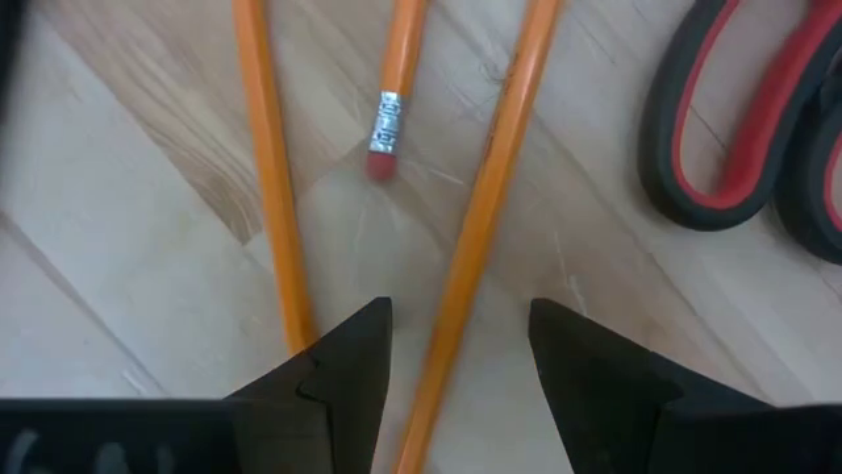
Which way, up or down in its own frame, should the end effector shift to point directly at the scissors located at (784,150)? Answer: up
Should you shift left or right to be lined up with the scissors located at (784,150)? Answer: right
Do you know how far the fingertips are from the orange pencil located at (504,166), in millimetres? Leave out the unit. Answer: 38
